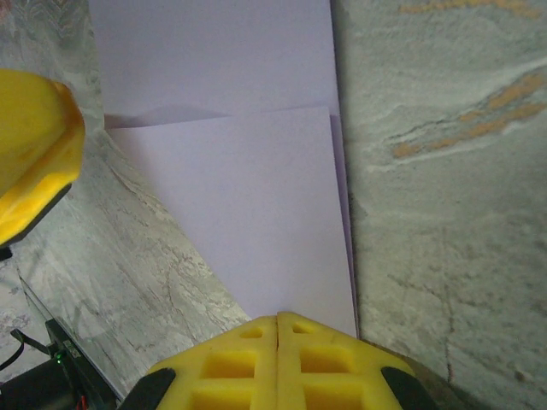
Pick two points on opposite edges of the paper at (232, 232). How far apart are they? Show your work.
Real size ≈ 5.7 cm
Endpoints: (220, 119), (241, 306)
Size in the image = √((241 − 220)² + (306 − 119)²) = 188 px
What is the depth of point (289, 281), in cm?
8.7
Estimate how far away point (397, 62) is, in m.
0.055
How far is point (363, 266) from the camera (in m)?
0.070
